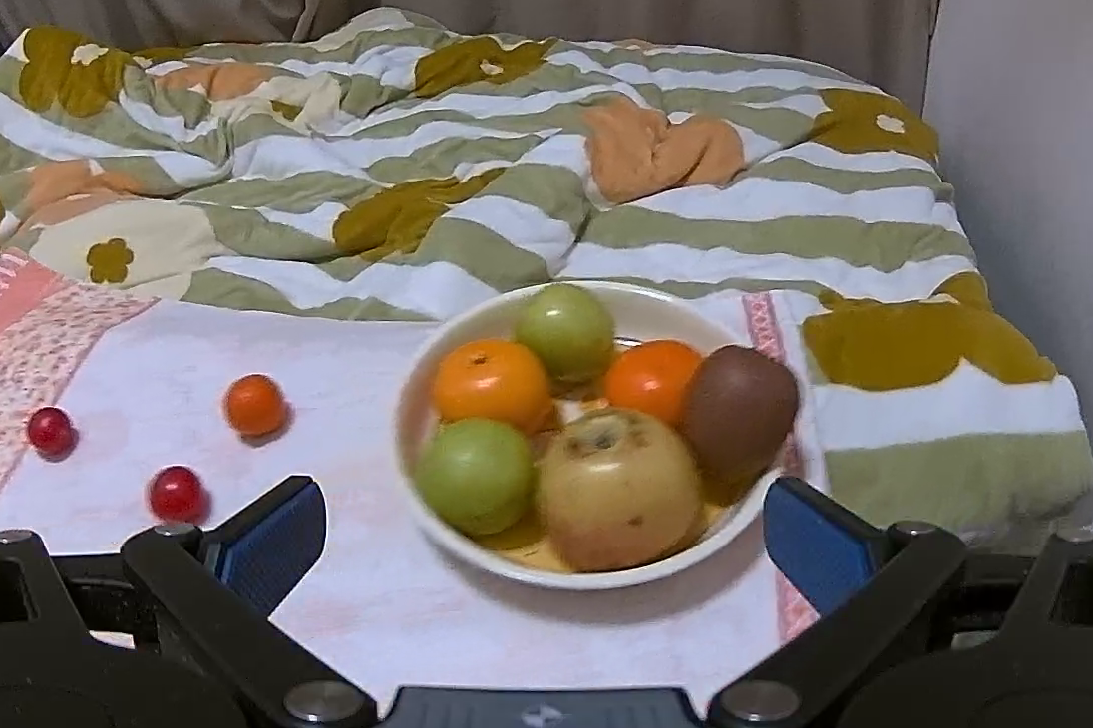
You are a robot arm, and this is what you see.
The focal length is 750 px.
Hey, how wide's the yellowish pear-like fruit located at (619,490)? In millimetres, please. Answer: 71 millimetres
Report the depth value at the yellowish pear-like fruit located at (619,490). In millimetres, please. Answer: 300 millimetres
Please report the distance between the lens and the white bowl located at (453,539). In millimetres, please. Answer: 314 millimetres
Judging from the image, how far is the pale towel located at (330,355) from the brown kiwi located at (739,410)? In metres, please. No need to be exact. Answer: 0.26 metres
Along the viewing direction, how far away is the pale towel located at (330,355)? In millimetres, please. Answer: 457 millimetres
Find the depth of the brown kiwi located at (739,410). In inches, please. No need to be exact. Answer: 13 inches
